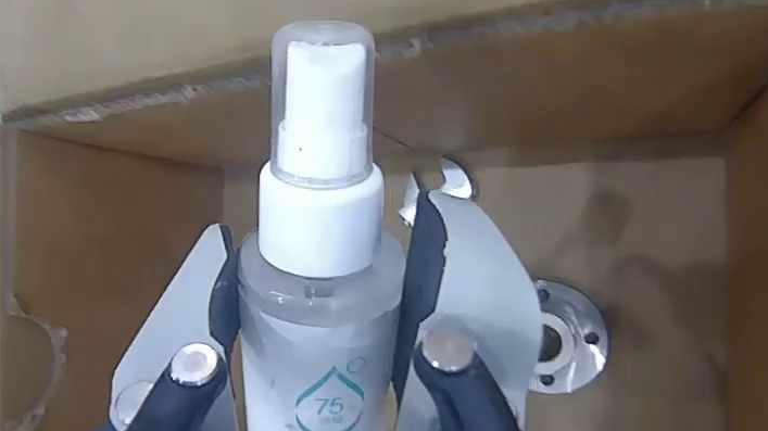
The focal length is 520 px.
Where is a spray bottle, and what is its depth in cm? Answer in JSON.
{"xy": [319, 271], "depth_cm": 10.1}
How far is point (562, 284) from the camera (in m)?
0.261
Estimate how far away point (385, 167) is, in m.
0.309
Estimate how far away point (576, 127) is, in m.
0.229
